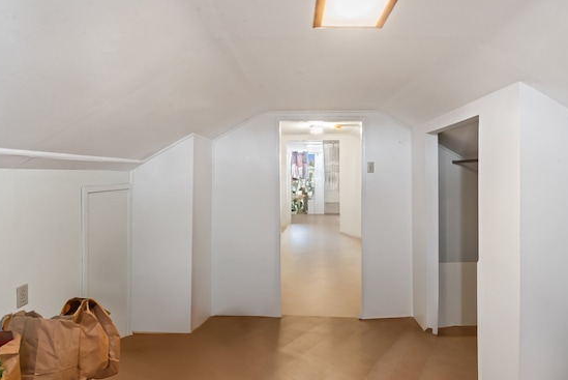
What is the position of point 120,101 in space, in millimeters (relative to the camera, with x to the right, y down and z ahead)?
(-838, -453, 1857)

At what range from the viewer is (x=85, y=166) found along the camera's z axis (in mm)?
2538

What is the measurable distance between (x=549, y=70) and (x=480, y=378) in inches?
76.6

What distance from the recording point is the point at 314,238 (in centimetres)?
784

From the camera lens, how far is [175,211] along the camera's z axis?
3.31m

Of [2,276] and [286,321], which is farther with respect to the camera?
[286,321]

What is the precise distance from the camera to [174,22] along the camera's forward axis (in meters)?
1.43

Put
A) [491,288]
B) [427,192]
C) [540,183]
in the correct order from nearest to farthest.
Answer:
[540,183] < [491,288] < [427,192]

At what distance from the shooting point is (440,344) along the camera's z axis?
3018 millimetres

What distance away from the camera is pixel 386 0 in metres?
1.34

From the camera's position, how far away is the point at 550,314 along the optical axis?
6.01ft

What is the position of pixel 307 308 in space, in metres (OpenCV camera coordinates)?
(0.27, 1.30, 3.90)

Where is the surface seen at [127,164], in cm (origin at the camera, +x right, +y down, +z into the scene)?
(-132, -22, 307)

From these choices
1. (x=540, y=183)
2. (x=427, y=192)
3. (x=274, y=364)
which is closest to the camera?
(x=540, y=183)

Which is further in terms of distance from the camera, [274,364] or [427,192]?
[427,192]

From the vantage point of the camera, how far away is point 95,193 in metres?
2.76

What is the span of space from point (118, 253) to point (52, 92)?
1.99 m

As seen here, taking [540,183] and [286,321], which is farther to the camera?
[286,321]

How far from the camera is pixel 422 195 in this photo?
133 inches

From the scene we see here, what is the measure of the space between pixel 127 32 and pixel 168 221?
7.28ft

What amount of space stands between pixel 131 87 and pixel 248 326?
8.37 ft

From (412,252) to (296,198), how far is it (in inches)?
339

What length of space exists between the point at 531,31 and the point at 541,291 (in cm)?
132
